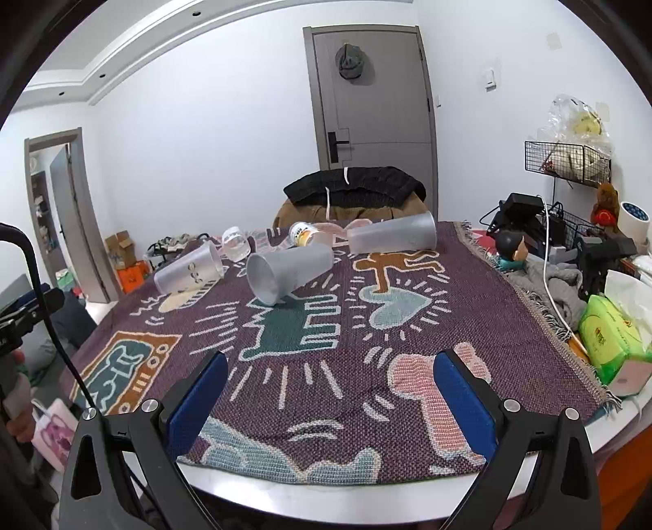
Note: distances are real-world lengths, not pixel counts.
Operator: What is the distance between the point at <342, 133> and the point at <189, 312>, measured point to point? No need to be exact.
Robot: 65 inches
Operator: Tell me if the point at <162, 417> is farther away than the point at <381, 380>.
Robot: no
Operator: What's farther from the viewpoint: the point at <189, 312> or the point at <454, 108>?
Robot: the point at <454, 108>
